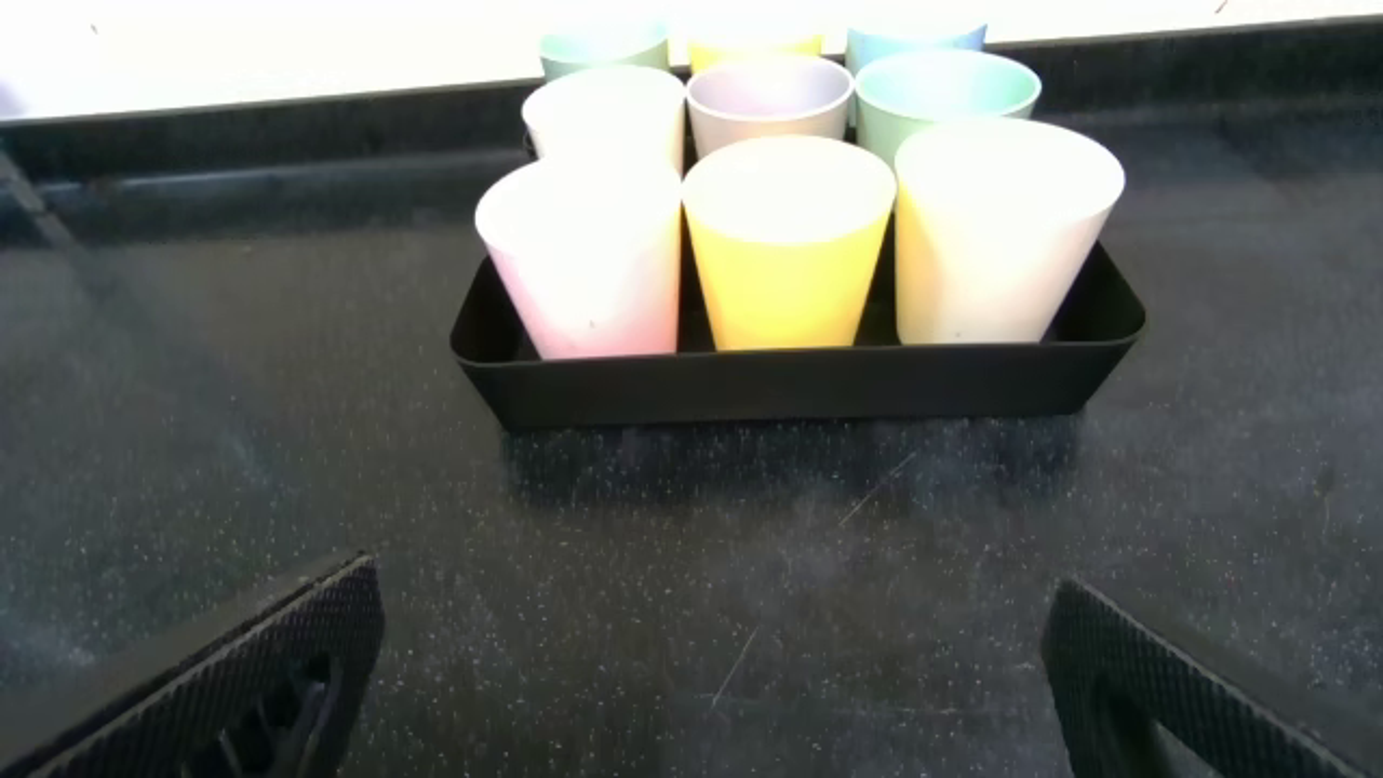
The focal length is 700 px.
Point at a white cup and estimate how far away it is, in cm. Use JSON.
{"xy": [1010, 184], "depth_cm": 26.9}
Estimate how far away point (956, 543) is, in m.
0.243
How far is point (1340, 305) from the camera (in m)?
0.311
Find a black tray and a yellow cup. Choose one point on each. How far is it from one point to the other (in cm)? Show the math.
Black tray: at (871, 379), depth ≈ 26.2 cm
Yellow cup: at (789, 193), depth ≈ 27.5 cm
Offset in the image plane ≈ 7.9 cm
Depth offset = 27.5 − 26.2 = 1.3 cm
Total distance = √(offset in the image plane² + depth offset²) = √(7.9² + 1.3²) = 8.0 cm
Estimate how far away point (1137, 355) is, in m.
0.299
